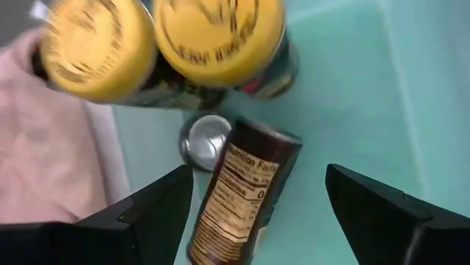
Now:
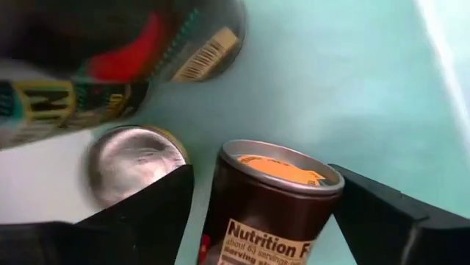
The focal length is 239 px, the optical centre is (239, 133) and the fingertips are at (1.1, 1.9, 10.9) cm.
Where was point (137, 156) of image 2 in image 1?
[209, 133]
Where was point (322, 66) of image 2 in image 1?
[334, 101]
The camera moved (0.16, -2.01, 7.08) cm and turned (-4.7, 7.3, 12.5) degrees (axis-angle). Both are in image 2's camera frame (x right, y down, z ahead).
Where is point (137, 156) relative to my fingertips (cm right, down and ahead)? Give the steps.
Same point in image 1: (209, 133)
Lens distortion: small
Without the rotation = (209, 133) rotated by (4.7, -7.3, -12.5) degrees = (176, 123)
Disparity in x = 176 - 137 = 39 px
Pixels from centre = 176 - 239 = -63 px
Depth = (focal length * move right - pixels from centre * move ahead) / disparity = (239 * 0.16 - (-63) * 7.08) / 39 = (38.24 - (-446.04)) / 39 = 484.28 / 39 = 12.4 cm
Right of the camera = (x - centre x) * depth / focal length = (137 - 239) * 12.4 / 239 = -5.3 cm
Down from the camera = (y - centre y) * depth / focal length = (156 - 133) * 12.4 / 239 = 1.2 cm
Offset = (right, down, depth) - fingertips = (-5.3, 1.2, 12.4) - (1.1, 1.9, 10.9) = (-6.4, -0.7, 1.5) cm
Would the fingertips close on that exact spot? no
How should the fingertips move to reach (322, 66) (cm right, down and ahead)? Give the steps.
Same point in image 1: (334, 101)
Lens distortion: small
Without the rotation = (334, 101) rotated by (4.7, -7.3, -12.5) degrees = (291, 66)
Disparity in x = 291 - 322 = -31 px
Pixels from centre = 291 - 239 = 52 px
Depth = (focal length * move right - pixels from centre * move ahead) / disparity = (239 * 0.16 - 52 * 7.08) / (-31) = (38.24 - 368.16) / (-31) = -329.92 / (-31) = 10.6 cm
Right of the camera = (x - centre x) * depth / focal length = (322 - 239) * 10.6 / 239 = 3.7 cm
Down from the camera = (y - centre y) * depth / focal length = (66 - 133) * 10.6 / 239 = -3.0 cm
Offset = (right, down, depth) - fingertips = (3.7, -3.0, 10.6) - (1.1, 1.9, 10.9) = (2.6, -4.9, -0.3) cm
Would the fingertips close on that exact spot? no
